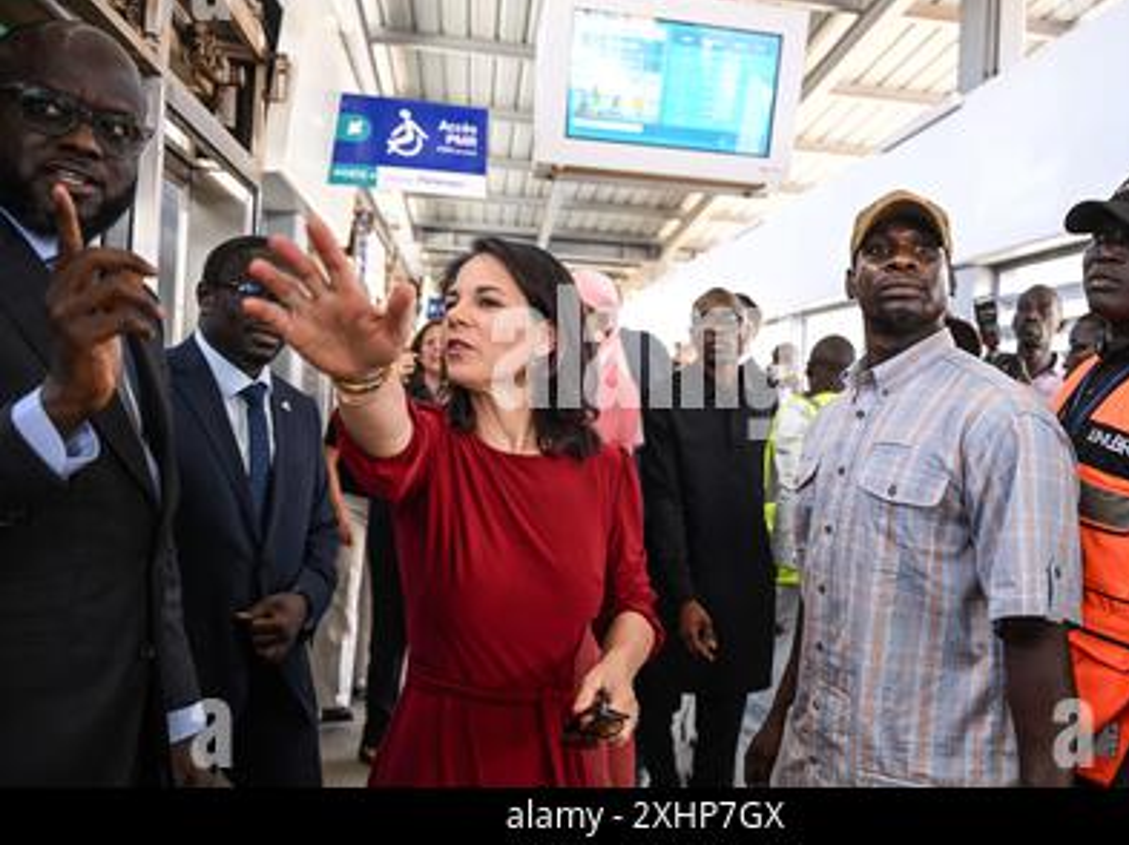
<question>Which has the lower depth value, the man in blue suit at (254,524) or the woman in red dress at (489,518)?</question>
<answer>the woman in red dress</answer>
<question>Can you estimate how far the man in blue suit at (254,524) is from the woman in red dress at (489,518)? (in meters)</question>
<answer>0.657 meters</answer>
